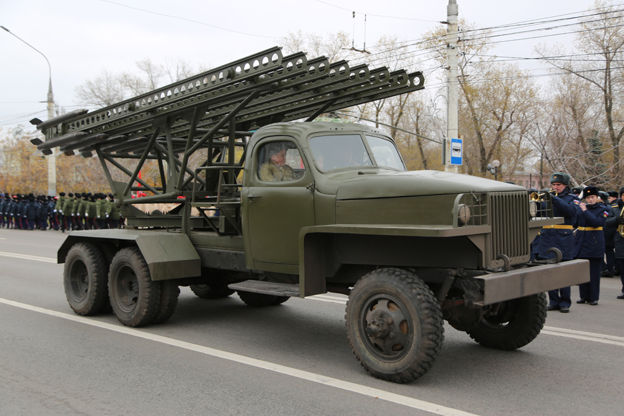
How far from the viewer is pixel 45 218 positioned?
27.7m

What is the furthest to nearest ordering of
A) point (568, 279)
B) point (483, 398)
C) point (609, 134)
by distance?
point (609, 134), point (568, 279), point (483, 398)

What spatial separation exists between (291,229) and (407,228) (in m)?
1.54

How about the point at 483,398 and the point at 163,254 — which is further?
the point at 163,254

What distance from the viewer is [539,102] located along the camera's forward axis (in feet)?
103

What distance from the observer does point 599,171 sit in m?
28.1

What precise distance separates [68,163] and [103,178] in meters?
6.27

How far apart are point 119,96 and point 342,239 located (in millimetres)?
42272

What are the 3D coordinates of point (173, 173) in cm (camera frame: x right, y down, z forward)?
(-186, -46, 712)

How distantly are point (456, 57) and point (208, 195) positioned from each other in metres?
11.3

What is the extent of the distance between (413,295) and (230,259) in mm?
2676

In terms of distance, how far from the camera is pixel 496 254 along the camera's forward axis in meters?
4.34

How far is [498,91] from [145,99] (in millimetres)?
29043

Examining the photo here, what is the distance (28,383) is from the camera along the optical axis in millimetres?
4402

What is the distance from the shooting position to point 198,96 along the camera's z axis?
606cm

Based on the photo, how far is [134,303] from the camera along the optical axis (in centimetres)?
654

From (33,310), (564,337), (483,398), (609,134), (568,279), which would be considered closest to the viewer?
(483,398)

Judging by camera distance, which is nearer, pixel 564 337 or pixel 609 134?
pixel 564 337

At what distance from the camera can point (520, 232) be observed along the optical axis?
467 cm

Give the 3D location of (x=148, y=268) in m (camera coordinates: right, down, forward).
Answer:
(-1.88, 0.70, 6.11)

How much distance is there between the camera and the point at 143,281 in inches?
245

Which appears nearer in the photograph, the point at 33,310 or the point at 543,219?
the point at 543,219

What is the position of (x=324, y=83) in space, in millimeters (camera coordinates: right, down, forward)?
(136, -1325, 5664)
